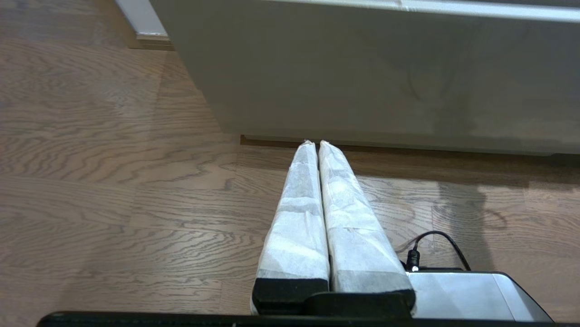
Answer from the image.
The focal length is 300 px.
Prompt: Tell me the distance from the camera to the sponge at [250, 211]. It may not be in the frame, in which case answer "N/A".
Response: N/A

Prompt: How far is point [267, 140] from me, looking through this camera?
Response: about 93.9 cm

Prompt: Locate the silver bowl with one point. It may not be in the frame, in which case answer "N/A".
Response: N/A

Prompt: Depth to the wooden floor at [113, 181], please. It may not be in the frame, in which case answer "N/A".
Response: about 92.9 cm

